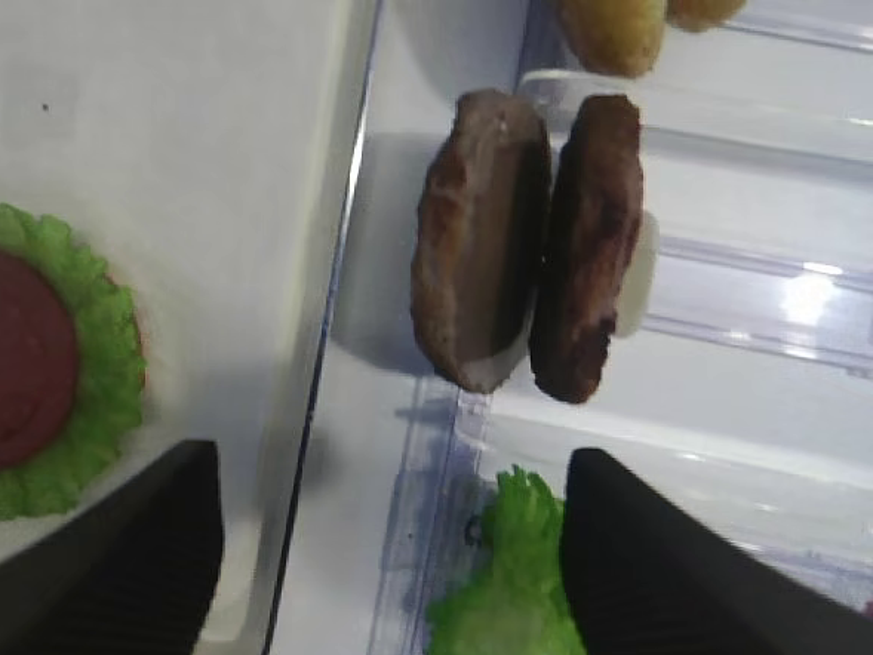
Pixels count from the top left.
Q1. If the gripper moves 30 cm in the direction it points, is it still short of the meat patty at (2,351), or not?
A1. No.

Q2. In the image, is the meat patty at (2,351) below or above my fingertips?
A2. Above.

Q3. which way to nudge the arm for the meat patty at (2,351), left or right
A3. Left.

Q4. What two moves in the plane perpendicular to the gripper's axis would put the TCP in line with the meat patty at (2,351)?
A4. 14.3 cm left, then 3.5 cm down.

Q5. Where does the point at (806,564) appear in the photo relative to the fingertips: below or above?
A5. Below.

